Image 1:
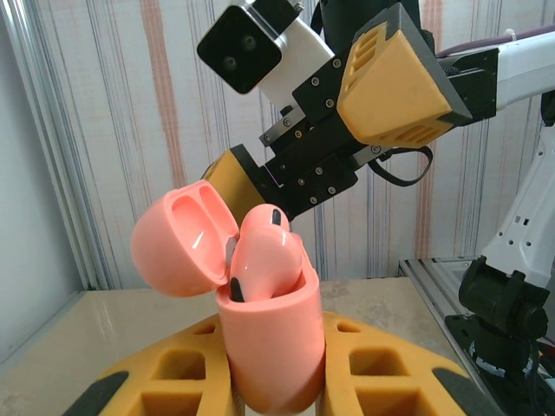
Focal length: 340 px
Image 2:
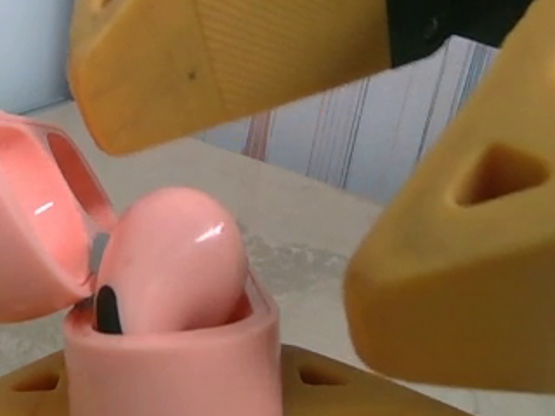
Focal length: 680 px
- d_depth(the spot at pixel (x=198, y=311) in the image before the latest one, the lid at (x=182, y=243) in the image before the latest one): 58.3 cm
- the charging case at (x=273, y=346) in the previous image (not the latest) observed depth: 6.6 cm
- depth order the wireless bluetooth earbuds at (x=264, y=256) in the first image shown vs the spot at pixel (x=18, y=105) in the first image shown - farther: The spot at pixel (x=18, y=105) in the first image shown
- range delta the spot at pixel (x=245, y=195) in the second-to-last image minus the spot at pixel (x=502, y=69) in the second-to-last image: -7.8 cm
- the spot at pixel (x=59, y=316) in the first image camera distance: 67.2 cm
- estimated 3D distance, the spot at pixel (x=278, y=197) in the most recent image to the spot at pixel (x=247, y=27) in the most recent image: 61.3 cm
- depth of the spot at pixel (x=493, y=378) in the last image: 5.7 cm
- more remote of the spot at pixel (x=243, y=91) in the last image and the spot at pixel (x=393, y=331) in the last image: The spot at pixel (x=243, y=91) in the last image
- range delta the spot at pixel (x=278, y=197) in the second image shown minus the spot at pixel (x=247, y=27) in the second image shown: 61.3 cm
